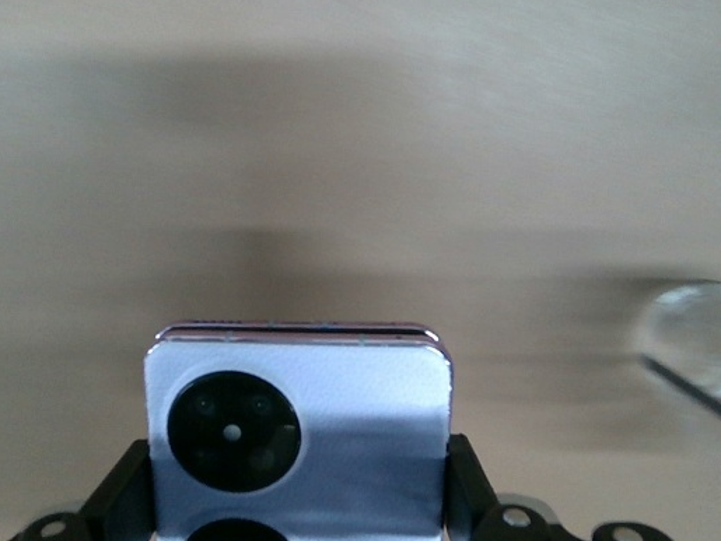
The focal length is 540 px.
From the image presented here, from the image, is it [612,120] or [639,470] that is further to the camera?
[639,470]

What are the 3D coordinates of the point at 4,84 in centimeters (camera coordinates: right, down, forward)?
(-16.2, -8.5, 23.5)

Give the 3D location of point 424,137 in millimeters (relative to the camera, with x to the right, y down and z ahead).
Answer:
(28, -59, 240)

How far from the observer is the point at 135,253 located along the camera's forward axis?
0.261m

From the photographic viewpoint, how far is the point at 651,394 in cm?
28.1

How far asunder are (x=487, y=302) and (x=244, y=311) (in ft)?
0.393

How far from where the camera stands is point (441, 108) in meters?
0.236

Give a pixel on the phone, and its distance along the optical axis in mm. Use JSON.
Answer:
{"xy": [301, 436], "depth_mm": 134}

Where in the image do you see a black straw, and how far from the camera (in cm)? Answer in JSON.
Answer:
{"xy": [714, 406], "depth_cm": 27.8}

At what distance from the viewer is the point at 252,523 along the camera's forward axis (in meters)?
0.138

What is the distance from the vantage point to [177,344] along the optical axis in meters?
0.129

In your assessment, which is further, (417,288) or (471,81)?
(417,288)

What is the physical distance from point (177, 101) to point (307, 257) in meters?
0.093

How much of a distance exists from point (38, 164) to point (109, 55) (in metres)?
0.063

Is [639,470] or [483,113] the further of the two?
[639,470]

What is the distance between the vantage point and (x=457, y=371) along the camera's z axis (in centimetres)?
27.9

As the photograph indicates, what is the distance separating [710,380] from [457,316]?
131 mm

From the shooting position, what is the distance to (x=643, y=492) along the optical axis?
0.301m

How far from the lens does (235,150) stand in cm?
24.3
